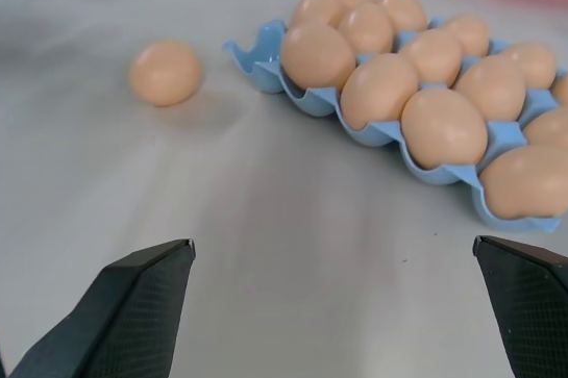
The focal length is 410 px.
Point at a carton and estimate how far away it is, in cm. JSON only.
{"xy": [447, 174], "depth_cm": 21.7}
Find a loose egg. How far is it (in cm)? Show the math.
Pixel: (165, 72)
Endpoints: (137, 95), (194, 52)
Span in pixels = sqrt((194 - 137)^2 + (95 - 52)^2) = 71 px
Actual span: about 4.8 cm
Depth = focal length * actual span / span in pixels = 410 * 4.8 / 71 = 27.7 cm
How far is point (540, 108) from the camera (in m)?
0.249
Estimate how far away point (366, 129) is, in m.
0.235
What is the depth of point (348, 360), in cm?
17.4
